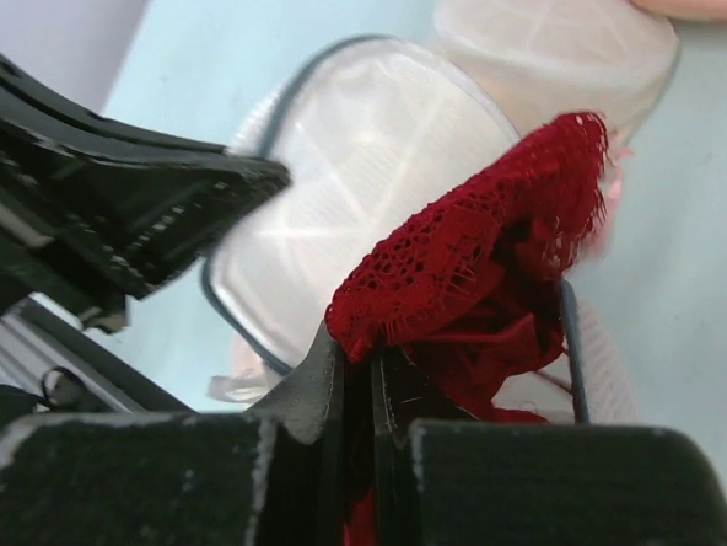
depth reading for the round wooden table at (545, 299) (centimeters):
Can't see any round wooden table.
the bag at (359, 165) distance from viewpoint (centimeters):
22.0
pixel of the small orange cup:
No small orange cup in view.
